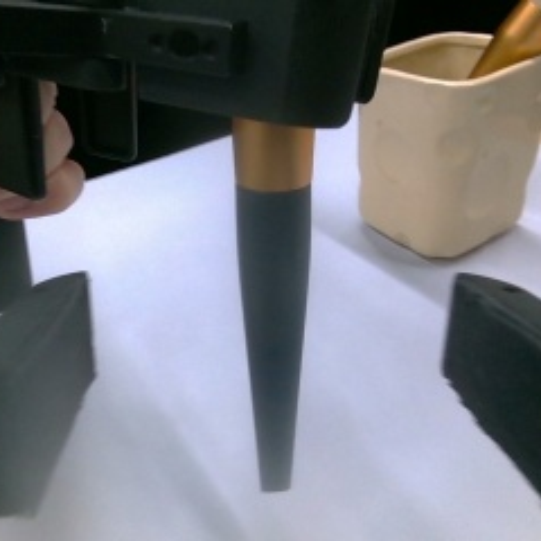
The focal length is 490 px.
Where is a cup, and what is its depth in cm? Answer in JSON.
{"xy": [451, 127], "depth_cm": 24.1}
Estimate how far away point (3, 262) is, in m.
0.173
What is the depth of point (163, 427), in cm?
22.9
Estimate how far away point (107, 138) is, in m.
0.145
